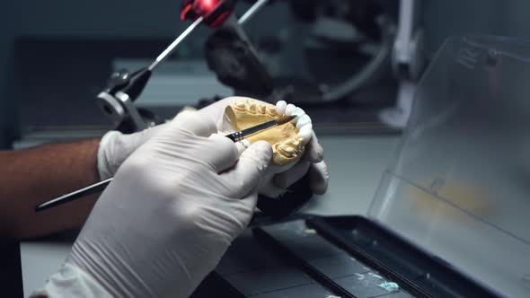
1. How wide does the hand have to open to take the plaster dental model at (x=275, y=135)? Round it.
0.06 meters.
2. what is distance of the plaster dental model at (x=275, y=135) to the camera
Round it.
0.71 meters.
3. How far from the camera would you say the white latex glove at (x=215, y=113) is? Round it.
0.76 meters.
